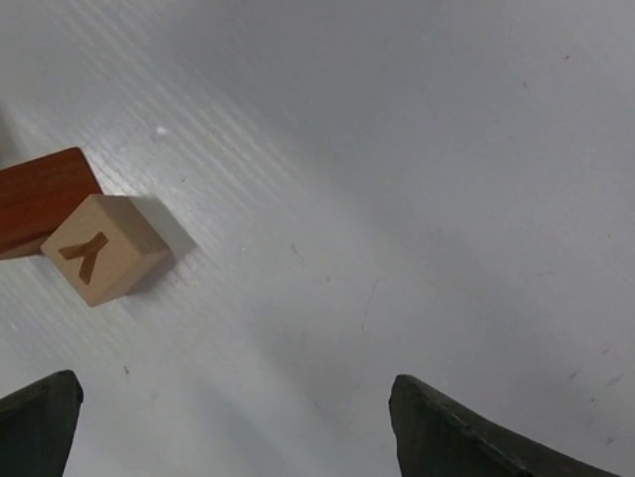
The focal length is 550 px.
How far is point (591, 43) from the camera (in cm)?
17.9
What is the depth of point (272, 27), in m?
0.199
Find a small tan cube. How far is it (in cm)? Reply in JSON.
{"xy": [106, 247], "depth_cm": 19.8}
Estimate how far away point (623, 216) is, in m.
0.186
